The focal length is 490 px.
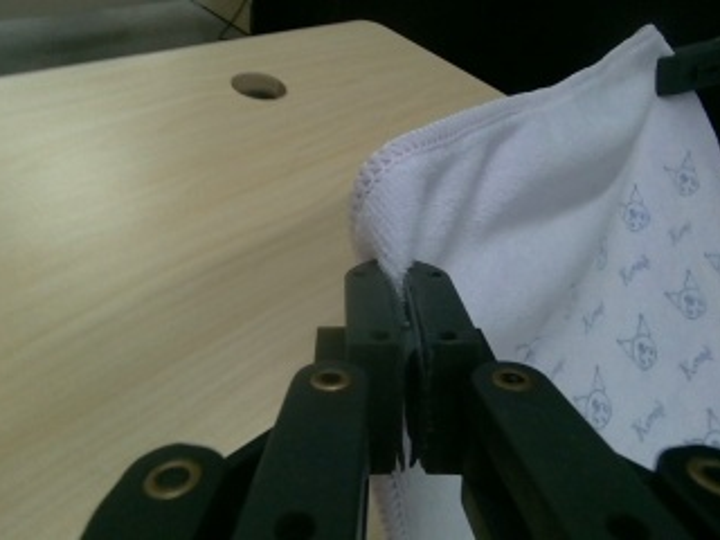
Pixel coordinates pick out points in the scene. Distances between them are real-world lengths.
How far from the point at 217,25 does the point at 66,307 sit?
204.7cm

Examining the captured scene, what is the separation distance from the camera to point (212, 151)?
13.75 inches

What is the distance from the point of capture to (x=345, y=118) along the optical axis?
429mm

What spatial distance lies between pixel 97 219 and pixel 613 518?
296mm

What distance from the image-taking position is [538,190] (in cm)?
20.5

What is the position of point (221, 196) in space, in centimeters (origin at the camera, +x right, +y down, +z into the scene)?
(-9.1, -4.8, 31.9)

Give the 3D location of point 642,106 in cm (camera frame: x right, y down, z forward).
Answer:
(16.9, -9.8, 29.6)

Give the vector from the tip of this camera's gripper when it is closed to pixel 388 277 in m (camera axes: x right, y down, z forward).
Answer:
(0.000, -0.006, 0.008)

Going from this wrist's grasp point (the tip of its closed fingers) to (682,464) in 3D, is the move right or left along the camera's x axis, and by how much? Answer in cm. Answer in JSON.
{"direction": "right", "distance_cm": 3.2}

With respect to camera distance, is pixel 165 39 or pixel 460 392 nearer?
pixel 460 392

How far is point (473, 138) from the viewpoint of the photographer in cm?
18.3

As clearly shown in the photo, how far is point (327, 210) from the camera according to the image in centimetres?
33.5

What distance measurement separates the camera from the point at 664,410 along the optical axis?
0.854 ft

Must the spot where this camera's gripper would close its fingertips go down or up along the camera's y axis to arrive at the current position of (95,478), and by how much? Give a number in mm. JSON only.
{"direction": "down", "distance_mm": 74}

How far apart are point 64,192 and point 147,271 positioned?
8.2 centimetres

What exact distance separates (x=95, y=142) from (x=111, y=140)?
0.010 m

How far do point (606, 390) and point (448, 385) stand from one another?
203 millimetres

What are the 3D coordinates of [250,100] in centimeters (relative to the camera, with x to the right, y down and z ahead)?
(-9.3, -14.4, 41.0)

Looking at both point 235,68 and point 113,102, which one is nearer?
point 113,102

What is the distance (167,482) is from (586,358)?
231 mm

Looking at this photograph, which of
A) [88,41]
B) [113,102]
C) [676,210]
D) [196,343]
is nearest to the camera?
[196,343]

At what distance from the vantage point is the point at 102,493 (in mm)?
185

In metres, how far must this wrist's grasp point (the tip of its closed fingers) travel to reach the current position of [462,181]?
0.081

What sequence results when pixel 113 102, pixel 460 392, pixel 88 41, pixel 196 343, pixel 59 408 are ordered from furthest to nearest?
pixel 88 41, pixel 113 102, pixel 196 343, pixel 59 408, pixel 460 392

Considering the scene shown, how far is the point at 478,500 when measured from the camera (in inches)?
2.78

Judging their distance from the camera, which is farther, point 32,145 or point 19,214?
point 32,145

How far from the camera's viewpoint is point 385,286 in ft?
0.354
